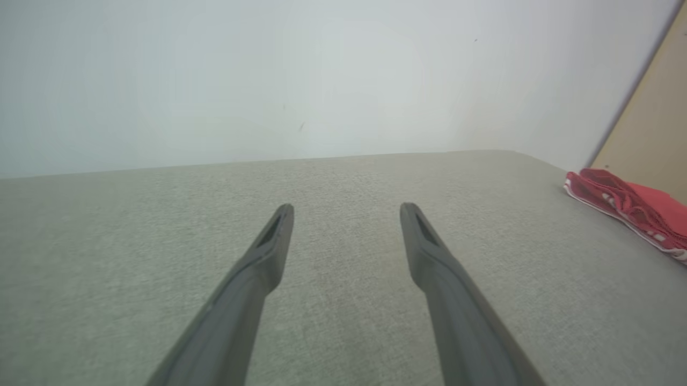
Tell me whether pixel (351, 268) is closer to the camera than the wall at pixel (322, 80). yep
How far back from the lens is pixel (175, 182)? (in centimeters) roughly 25.6 centimeters
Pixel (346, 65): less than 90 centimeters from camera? yep
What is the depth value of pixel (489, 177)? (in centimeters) roughly 37.5 centimeters
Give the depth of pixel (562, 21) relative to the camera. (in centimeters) roughly 62.9 centimeters
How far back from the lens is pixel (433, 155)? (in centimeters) roughly 44.5 centimeters
